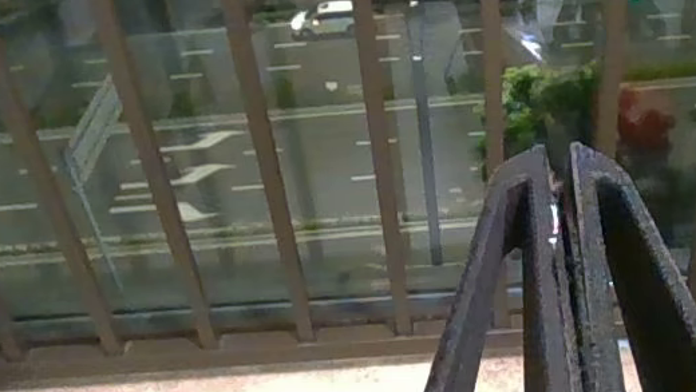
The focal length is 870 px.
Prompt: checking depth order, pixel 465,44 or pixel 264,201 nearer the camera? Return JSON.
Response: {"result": "pixel 465,44"}

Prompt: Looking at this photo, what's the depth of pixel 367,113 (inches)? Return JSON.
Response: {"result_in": 41.6}

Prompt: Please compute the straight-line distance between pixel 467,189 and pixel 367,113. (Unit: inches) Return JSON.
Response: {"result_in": 6.4}

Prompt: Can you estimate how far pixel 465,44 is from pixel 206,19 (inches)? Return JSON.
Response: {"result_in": 11.3}

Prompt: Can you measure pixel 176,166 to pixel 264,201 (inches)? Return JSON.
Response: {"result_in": 4.5}

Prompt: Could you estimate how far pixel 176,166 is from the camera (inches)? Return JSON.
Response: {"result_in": 44.5}

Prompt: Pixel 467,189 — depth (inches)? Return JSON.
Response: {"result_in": 43.4}

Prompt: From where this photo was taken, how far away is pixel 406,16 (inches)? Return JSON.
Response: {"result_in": 38.5}

